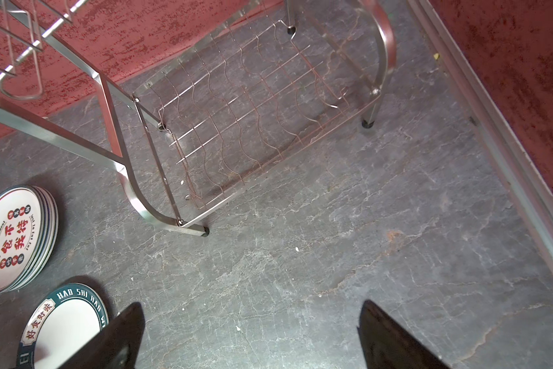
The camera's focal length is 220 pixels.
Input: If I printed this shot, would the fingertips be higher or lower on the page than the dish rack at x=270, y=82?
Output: lower
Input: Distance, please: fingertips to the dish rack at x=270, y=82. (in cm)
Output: 40 cm
